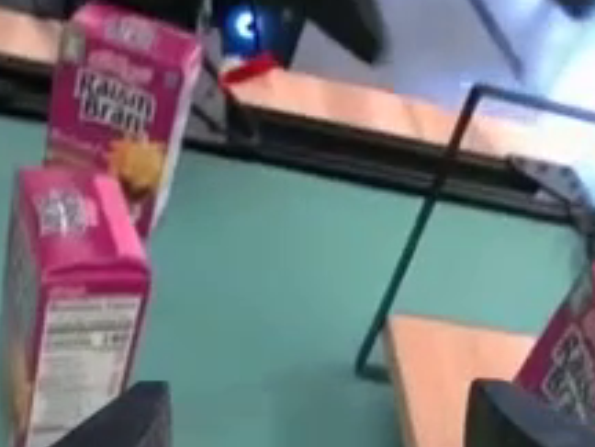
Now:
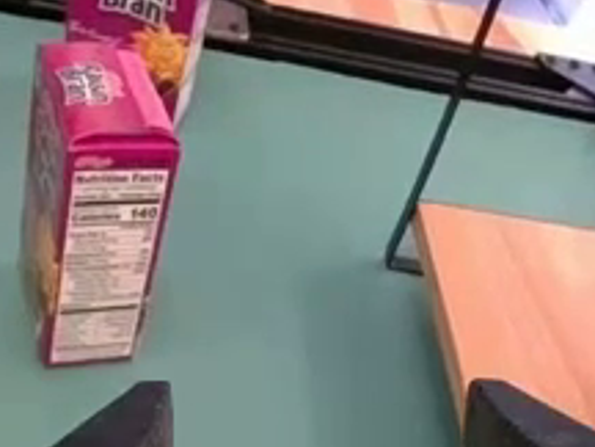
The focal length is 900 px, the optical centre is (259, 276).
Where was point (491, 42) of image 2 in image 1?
[465, 145]
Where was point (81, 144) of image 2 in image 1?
[55, 275]
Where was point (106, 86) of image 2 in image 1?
[81, 215]
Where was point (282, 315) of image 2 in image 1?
[252, 426]
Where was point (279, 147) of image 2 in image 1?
[254, 250]
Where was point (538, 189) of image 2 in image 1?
[507, 292]
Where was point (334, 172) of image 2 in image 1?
[307, 276]
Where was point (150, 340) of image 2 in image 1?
out of view
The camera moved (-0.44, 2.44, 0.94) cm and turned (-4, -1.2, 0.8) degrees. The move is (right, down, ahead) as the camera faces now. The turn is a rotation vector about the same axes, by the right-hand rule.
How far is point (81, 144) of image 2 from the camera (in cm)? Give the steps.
Same point in image 1: (55, 275)
Lens distortion: small
Without the rotation = (55, 275) rotated by (4, 1.2, -0.8) degrees = (74, 215)
Parallax in y = 215 - 144 = 71 px
Pixels from centre = 215 - 276 = -61 px
Depth = (focal length * move down - pixels from centre * move ahead) / parallax = (900 * 2.44 - (-61) * 0.94) / 71 = (2196 - (-57.34)) / 71 = 2253.34 / 71 = 31.7 cm
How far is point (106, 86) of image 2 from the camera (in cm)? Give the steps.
Same point in image 1: (81, 215)
Lens distortion: small
Without the rotation = (81, 215) rotated by (4, 1.2, -0.8) degrees = (98, 154)
Parallax in y = 154 - 86 = 68 px
Pixels from centre = 154 - 276 = -122 px
Depth = (focal length * move down - pixels from centre * move ahead) / parallax = (900 * 2.44 - (-122) * 0.94) / 68 = (2196 - (-114.68)) / 68 = 2310.68 / 68 = 34.0 cm
